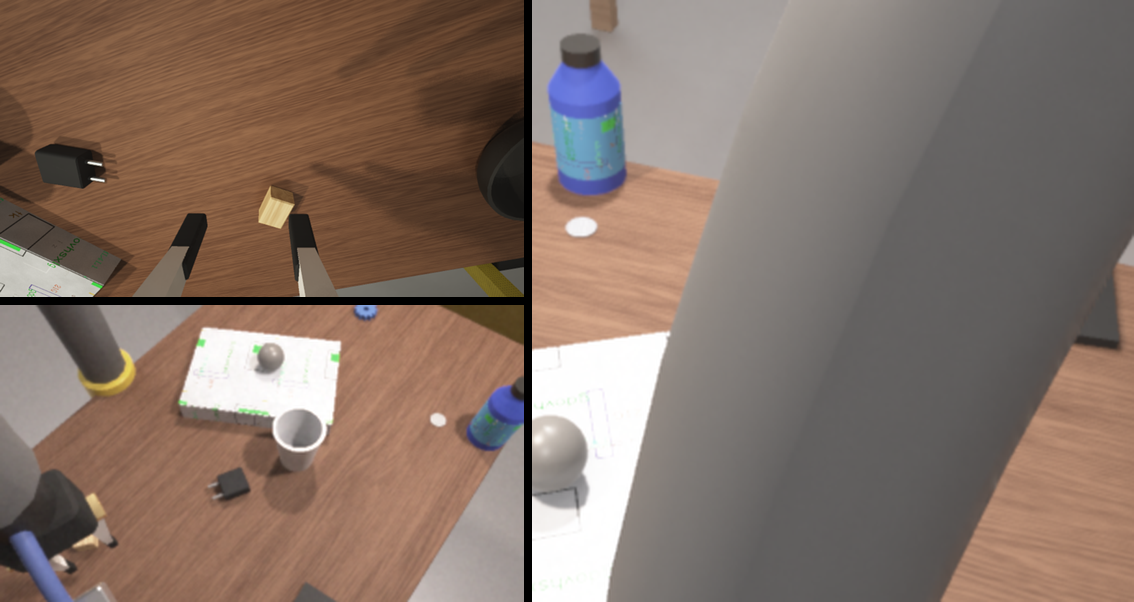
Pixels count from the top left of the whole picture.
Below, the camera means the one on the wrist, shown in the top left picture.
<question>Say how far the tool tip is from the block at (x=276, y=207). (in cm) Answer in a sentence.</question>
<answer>The separation between the fingertips and the block at (x=276, y=207) measures 11.5 centimetres.</answer>
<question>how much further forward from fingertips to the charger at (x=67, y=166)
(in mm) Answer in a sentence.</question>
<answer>The forward distance from the fingertips along the approach axis to the charger at (x=67, y=166) is 90 millimetres.</answer>
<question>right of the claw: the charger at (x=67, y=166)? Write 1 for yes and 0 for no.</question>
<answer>0</answer>
